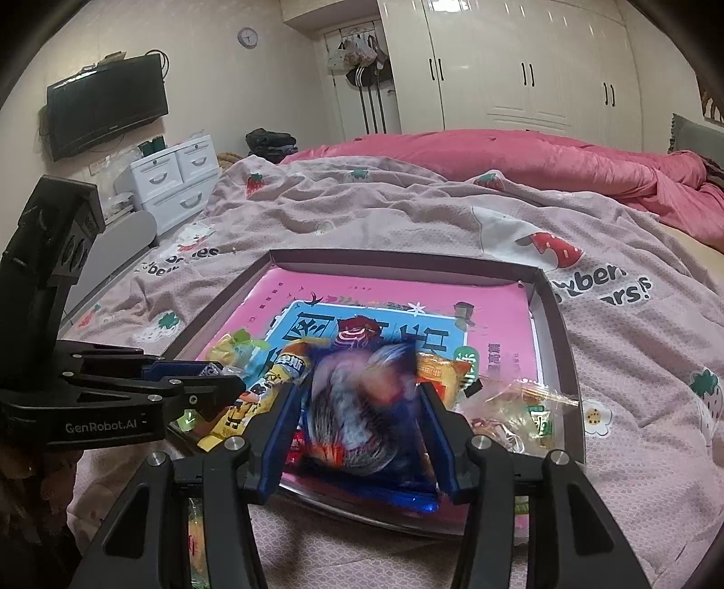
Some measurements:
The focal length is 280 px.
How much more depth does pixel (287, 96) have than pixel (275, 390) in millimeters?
1854
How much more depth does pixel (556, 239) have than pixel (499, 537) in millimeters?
202
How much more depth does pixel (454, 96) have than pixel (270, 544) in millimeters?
1597
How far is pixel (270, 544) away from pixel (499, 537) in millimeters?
131
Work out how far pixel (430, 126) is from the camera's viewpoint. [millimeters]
1982
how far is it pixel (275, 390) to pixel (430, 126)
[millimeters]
2610
